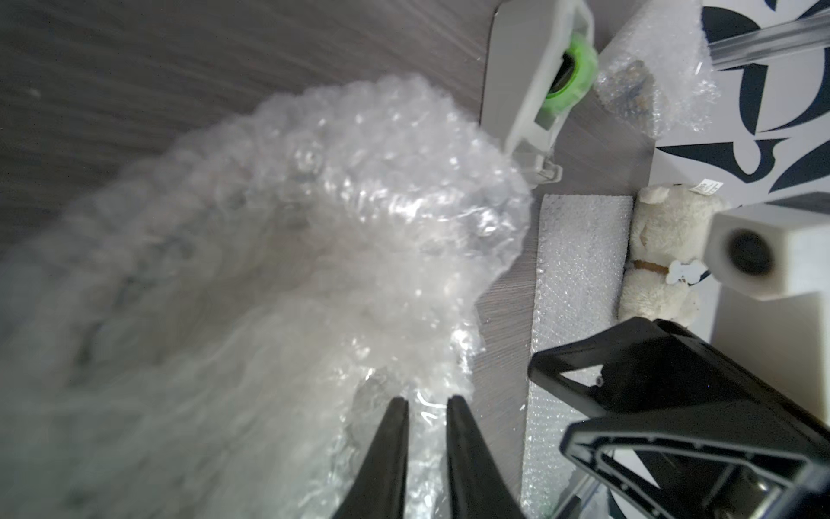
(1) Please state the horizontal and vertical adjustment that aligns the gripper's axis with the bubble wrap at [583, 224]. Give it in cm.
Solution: Right by 19.8 cm, then down by 4.4 cm
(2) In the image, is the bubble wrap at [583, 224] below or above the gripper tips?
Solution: Above
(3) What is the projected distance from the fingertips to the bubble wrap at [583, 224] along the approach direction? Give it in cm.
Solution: 26.6 cm
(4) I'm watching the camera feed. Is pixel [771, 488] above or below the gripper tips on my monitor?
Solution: Below
